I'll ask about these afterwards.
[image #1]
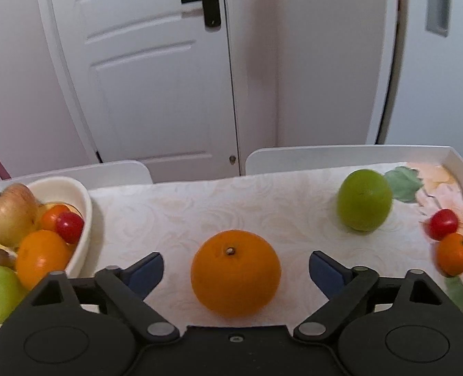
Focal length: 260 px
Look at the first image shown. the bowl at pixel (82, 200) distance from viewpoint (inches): 9
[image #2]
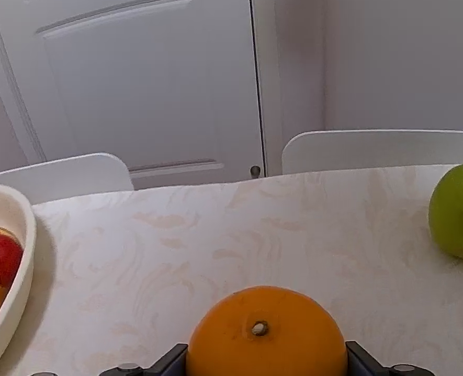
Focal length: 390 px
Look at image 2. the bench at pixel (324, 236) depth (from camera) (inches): 9
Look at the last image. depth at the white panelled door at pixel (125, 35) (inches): 41
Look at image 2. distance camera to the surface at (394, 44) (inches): 19
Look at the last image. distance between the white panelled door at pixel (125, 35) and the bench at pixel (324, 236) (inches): 39
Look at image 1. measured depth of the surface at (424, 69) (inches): 10
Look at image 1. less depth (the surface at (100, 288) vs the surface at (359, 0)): surface at (100, 288)
